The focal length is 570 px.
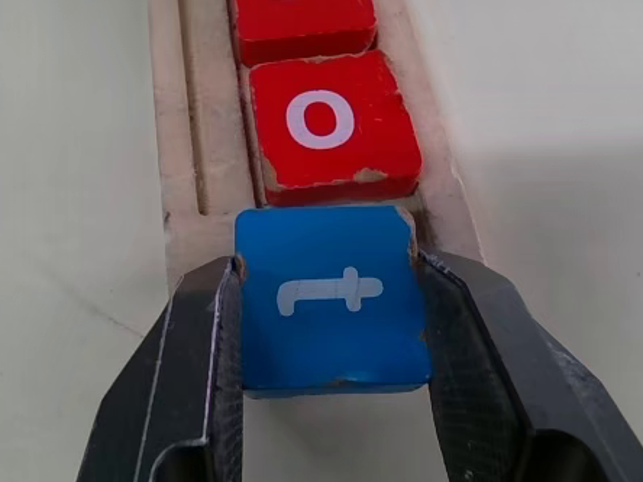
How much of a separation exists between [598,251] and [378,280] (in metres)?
0.052

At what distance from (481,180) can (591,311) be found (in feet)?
0.110

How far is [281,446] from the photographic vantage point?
3.90 inches

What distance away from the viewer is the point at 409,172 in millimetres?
113

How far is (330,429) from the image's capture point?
0.101m

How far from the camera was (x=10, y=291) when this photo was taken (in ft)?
0.364

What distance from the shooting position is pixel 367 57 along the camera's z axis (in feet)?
0.404

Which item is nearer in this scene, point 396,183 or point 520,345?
point 520,345

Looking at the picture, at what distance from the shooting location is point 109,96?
0.423 ft

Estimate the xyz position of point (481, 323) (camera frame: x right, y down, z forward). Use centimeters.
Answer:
(2.0, 1.0, 7.3)

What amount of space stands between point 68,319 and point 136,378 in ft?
0.172

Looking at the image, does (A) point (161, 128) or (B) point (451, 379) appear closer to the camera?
(B) point (451, 379)

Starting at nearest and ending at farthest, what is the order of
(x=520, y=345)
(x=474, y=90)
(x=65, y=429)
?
(x=520, y=345) → (x=65, y=429) → (x=474, y=90)

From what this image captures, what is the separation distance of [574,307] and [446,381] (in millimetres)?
45

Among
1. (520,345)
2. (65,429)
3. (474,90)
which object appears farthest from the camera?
(474,90)

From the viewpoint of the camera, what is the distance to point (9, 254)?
0.114 meters

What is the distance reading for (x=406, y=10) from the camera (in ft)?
0.455

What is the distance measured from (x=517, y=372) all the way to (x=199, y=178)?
76mm

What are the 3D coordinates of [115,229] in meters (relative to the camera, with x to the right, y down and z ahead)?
(-0.043, -0.002, 0.116)

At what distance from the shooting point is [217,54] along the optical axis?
0.129m

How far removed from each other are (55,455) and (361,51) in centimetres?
10.4

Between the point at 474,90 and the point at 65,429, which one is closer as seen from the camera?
the point at 65,429

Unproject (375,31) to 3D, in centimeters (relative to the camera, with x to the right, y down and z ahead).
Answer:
(1.2, -4.7, 12.9)
